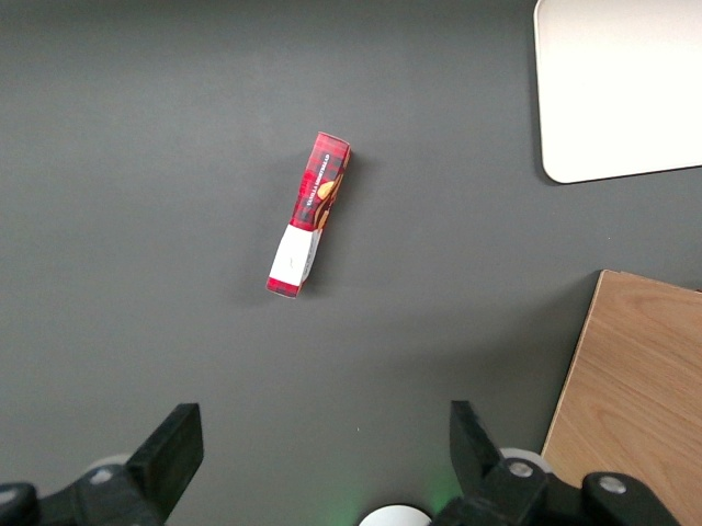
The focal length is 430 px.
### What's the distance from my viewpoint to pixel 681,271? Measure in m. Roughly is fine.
It's 0.65 meters away.

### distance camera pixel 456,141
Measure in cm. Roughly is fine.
About 62 centimeters from the camera.

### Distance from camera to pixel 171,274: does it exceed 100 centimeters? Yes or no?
No.

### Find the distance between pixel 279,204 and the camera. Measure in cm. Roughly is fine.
That's 64 centimeters.

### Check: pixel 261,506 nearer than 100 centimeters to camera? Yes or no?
Yes.

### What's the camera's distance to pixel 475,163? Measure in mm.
627 millimeters.

